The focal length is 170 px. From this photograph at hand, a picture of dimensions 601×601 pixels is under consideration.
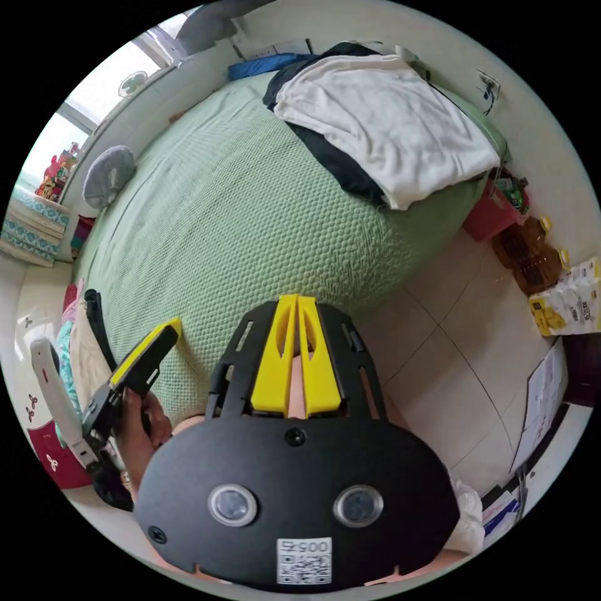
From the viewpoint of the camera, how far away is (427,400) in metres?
0.49

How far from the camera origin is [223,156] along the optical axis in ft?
0.75

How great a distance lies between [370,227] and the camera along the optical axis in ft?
0.56

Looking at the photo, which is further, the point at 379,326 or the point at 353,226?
the point at 379,326

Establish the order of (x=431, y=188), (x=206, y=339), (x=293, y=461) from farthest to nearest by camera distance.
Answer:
1. (x=206, y=339)
2. (x=431, y=188)
3. (x=293, y=461)

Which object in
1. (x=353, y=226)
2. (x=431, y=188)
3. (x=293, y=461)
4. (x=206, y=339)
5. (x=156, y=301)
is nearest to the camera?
(x=293, y=461)

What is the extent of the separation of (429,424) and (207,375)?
77.8 centimetres

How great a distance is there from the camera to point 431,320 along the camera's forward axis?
0.53 m

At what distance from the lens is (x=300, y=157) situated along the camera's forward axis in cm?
19.0

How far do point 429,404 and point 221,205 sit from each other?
83.7 cm

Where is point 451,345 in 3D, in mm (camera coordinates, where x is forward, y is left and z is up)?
(497, -550, -153)

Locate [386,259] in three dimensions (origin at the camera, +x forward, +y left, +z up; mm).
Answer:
(178, -94, 50)

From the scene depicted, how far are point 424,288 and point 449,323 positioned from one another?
16.3cm

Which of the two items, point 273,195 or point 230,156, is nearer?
point 273,195

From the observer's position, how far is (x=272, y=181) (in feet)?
0.64

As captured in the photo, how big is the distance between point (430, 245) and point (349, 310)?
0.14 meters

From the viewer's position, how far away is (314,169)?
0.18 m

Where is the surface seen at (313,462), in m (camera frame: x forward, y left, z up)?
(0.038, -0.003, -0.045)

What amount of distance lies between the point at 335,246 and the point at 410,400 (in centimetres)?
65.2

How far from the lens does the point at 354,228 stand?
0.558 ft

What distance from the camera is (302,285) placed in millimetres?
178

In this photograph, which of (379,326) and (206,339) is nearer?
(206,339)

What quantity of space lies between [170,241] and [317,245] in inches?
9.94
